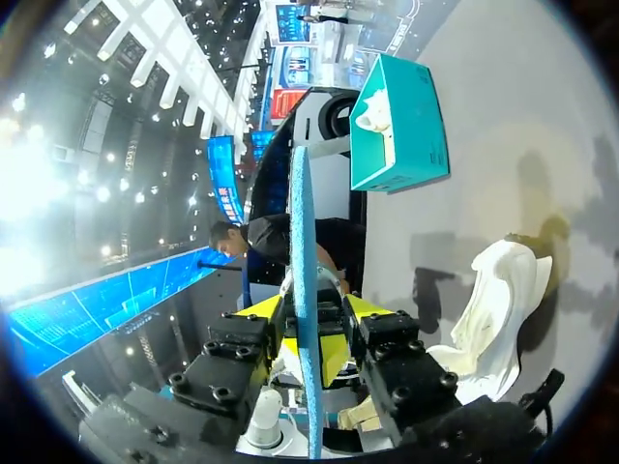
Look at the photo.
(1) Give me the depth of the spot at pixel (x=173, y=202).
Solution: 4.722 meters
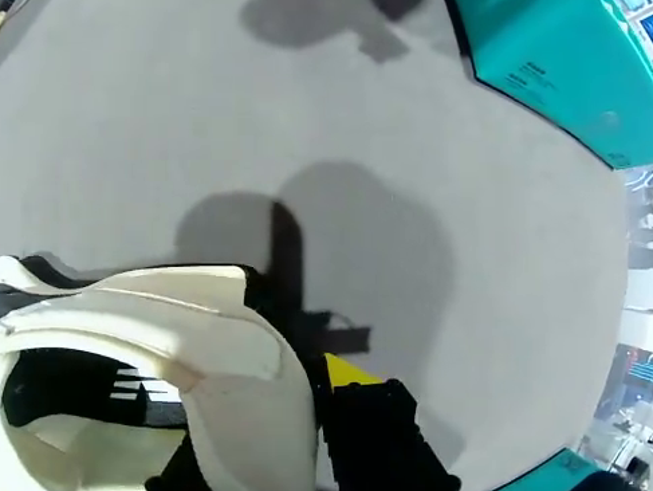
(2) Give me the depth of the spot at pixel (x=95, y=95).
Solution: 0.130 meters
